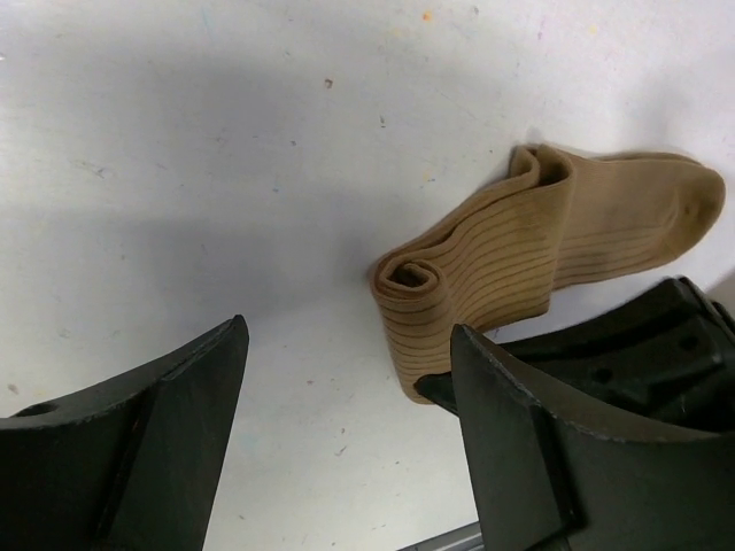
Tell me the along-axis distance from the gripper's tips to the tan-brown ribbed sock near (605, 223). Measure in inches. Around 4.2 inches forward.
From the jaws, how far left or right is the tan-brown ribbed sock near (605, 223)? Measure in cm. 14.1 centimetres to the right or so.
